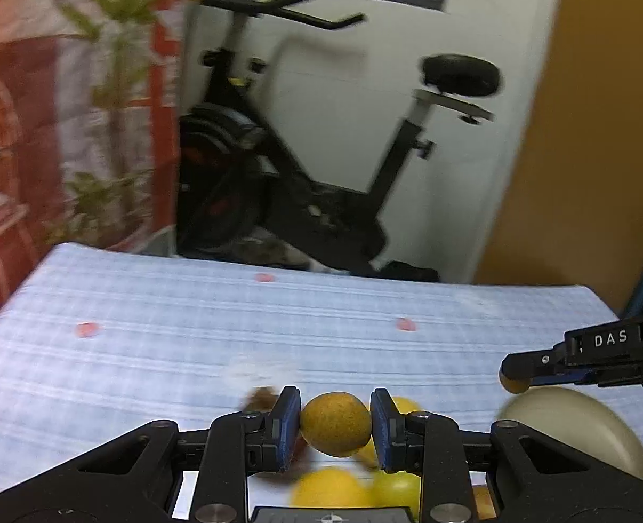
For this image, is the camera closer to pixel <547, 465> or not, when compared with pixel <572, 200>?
Yes
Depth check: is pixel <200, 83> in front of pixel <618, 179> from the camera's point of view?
No
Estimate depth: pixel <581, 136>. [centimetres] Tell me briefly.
Approximately 53.2 cm.
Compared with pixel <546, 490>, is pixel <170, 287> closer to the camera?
No
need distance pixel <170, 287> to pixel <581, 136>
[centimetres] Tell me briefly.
Looks like 65.6 cm.
